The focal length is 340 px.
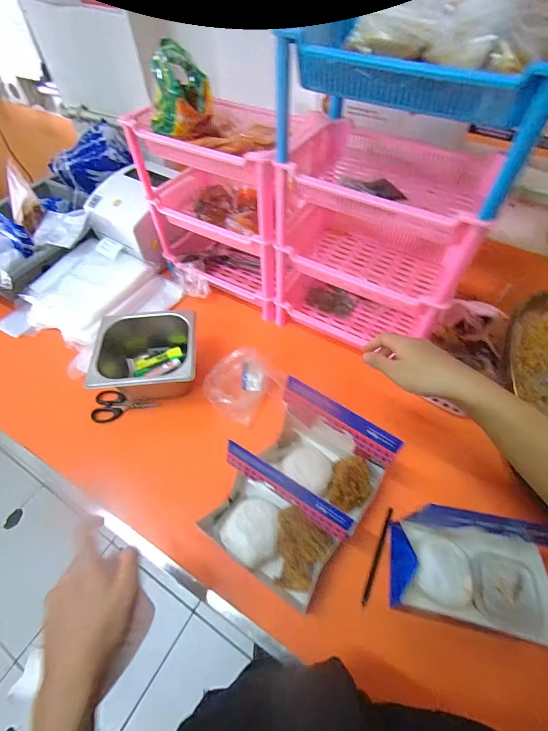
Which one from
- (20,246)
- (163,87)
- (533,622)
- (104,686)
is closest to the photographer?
(104,686)

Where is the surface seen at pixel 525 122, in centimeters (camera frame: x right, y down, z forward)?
(23.8, -23.1, 31.9)

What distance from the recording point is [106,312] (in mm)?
723

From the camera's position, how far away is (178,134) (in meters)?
0.564

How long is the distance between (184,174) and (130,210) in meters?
0.148

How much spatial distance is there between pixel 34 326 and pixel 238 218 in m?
0.500

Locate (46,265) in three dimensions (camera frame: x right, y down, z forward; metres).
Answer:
(-0.505, -0.222, 0.748)

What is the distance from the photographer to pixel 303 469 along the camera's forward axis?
512 mm

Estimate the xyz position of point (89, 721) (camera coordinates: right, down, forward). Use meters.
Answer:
(-0.149, 0.287, 0.272)

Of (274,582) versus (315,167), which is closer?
(274,582)

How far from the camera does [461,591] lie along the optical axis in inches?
17.02

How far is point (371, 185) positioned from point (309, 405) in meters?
0.345

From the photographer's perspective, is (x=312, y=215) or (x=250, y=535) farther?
(x=312, y=215)

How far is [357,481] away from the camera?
0.497 meters

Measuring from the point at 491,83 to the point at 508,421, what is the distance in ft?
1.042

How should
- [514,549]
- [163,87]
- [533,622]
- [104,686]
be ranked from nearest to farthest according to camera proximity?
[104,686] → [533,622] → [514,549] → [163,87]

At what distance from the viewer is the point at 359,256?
651 mm

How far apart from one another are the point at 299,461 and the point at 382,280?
35.3 centimetres

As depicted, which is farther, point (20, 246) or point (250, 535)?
point (20, 246)

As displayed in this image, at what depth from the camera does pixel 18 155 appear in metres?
1.240

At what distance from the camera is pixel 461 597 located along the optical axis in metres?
0.429

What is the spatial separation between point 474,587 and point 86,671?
0.441m

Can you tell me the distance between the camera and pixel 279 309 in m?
0.723
